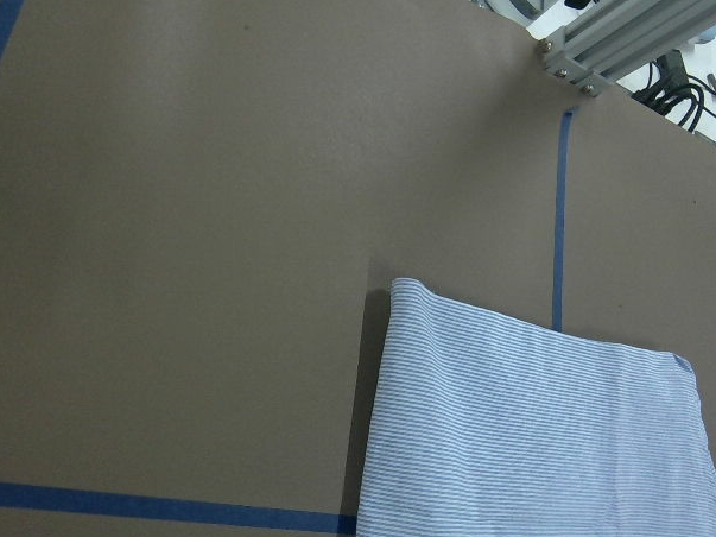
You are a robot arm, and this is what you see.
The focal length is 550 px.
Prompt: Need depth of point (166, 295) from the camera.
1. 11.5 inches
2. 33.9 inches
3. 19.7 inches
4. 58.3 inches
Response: 1. 11.5 inches

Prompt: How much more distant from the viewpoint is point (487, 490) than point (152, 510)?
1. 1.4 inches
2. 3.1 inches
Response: 2. 3.1 inches

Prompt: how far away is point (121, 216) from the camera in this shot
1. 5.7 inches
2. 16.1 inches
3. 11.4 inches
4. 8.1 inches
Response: 3. 11.4 inches

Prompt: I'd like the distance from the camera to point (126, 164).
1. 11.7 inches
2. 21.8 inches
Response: 1. 11.7 inches

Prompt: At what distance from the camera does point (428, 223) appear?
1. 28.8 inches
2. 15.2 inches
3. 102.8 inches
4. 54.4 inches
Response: 2. 15.2 inches

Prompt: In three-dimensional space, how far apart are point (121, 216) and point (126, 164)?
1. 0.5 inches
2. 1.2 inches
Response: 2. 1.2 inches

